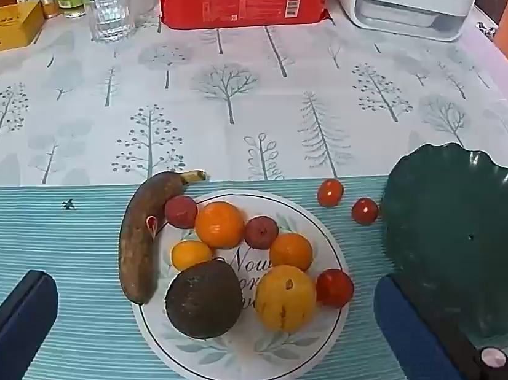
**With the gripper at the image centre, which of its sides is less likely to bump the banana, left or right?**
Right.

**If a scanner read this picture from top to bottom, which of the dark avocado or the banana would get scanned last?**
The dark avocado.

